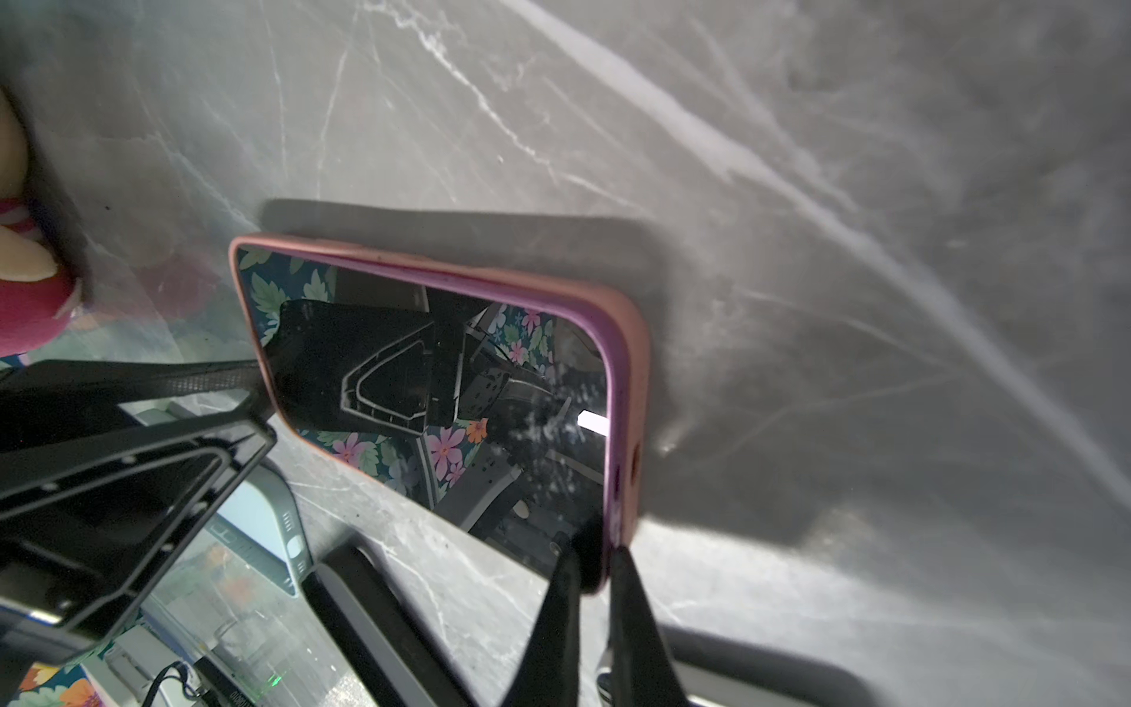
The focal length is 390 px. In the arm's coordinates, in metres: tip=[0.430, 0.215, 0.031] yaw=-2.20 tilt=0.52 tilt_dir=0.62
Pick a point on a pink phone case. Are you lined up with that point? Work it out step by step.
Pink phone case: at (587, 303)
Spot straight below the gripper: (588, 561)
Gap right in the picture ≈ -0.002 m
Gap up in the picture ≈ 0.059 m
Picture right, in the arm's axes = (cos(yaw), sin(yaw)) = (cos(-2.20), sin(-2.20)) = (-0.589, -0.808)
Picture up, in the arm's axes = (-sin(yaw), cos(yaw)) = (0.808, -0.589)
Move = gap right × picture right + gap up × picture up = -0.002 × (-0.589, -0.808) + 0.059 × (0.808, -0.589) = (0.049, -0.033) m
Goal = tip + move = (0.430, 0.215) + (0.049, -0.033) = (0.479, 0.182) m
Length of the move = √(0.049² + (-0.033)²) = 0.059 m
Lined up (within 0.02 m)? 0.059 ≥ 0.02, so no
